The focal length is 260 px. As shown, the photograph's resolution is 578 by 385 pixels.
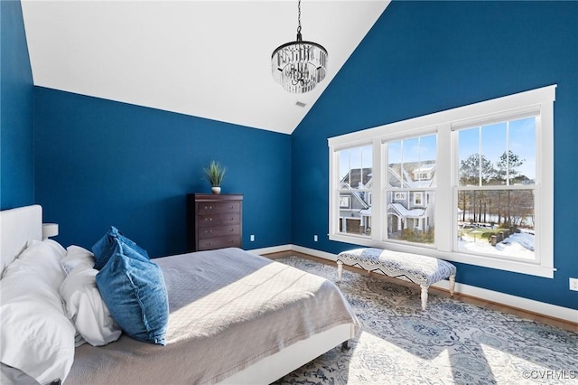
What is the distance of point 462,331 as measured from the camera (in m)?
2.26

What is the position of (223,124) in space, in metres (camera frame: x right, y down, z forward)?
(-1.20, -1.25, 4.75)

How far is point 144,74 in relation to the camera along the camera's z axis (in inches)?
140

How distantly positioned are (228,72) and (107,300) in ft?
11.9

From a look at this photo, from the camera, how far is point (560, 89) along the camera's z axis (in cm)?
249

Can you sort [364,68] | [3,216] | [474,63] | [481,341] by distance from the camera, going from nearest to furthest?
[3,216], [481,341], [474,63], [364,68]

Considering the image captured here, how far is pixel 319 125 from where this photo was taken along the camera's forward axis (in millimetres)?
4957

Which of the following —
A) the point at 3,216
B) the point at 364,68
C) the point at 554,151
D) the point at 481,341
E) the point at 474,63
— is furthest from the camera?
the point at 364,68

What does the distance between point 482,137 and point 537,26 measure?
114 cm

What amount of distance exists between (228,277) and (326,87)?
3.94m

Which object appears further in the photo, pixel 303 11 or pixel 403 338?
pixel 303 11

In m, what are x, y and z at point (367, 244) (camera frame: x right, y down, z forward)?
(1.25, 0.83, 4.13)

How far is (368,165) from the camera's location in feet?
14.1

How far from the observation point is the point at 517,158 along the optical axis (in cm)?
283

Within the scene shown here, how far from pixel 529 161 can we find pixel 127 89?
16.5 ft

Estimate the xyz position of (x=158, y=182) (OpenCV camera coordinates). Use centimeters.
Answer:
(-206, -16, 409)

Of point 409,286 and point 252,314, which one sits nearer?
point 252,314

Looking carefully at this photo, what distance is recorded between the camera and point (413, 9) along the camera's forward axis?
11.6 feet

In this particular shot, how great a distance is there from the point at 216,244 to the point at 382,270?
253 cm

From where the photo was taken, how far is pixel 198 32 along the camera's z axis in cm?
327

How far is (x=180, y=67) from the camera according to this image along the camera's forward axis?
361 cm

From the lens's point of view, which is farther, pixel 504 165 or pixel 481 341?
pixel 504 165

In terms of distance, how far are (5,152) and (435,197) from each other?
4216mm
